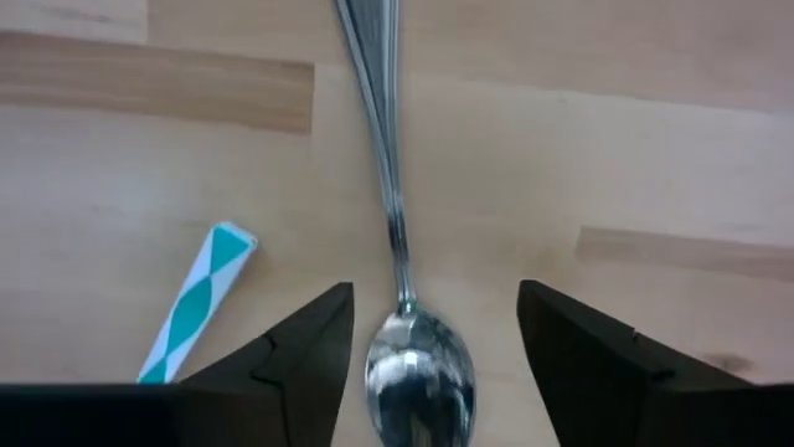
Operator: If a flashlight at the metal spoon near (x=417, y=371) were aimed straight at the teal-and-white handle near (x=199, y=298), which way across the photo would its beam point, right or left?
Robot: Left.
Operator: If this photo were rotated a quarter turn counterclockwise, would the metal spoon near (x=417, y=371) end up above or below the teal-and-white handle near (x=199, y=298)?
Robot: Above.
